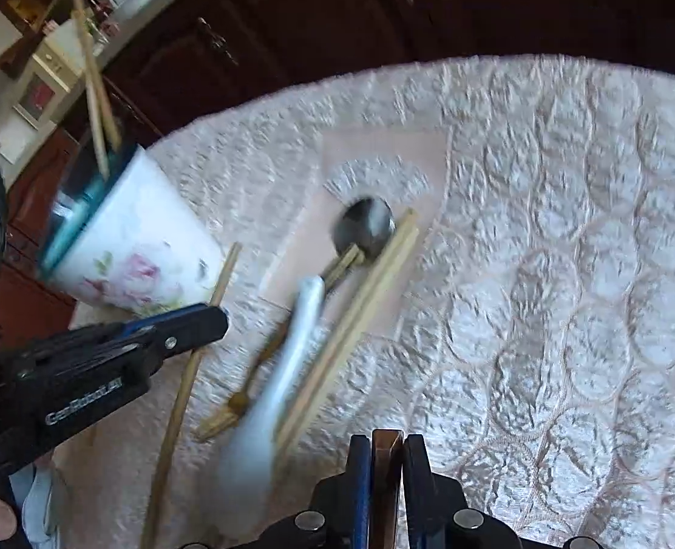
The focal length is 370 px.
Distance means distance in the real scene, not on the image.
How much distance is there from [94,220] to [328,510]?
20.5 cm

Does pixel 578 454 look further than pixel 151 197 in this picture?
No

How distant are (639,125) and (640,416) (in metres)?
0.15

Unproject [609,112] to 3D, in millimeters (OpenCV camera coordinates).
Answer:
(138, -96, 148)

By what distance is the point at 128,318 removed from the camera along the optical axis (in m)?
0.25

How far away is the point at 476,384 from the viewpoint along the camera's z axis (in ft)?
0.48

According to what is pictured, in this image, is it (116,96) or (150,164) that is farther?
(116,96)

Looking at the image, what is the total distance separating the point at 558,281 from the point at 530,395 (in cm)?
5.7

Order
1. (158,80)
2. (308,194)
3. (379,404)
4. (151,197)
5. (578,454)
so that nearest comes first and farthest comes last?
1. (578,454)
2. (379,404)
3. (151,197)
4. (308,194)
5. (158,80)

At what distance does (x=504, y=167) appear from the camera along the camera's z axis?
185 mm

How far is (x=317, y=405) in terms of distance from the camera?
0.578 ft

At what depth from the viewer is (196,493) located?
180mm

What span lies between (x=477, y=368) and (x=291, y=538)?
0.12m

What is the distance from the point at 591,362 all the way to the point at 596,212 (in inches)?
3.08

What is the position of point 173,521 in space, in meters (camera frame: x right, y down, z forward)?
(-0.105, 0.141, 0.175)

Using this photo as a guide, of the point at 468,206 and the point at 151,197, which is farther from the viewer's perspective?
the point at 151,197

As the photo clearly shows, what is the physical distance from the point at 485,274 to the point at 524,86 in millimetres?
116

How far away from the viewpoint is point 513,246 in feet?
0.57

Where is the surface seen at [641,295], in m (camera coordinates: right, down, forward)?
(0.135, 0.002, 0.128)

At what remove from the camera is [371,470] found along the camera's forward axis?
0.09 metres

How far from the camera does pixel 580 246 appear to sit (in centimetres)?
15.4

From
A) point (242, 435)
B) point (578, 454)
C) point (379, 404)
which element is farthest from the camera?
point (242, 435)

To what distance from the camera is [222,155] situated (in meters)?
0.33
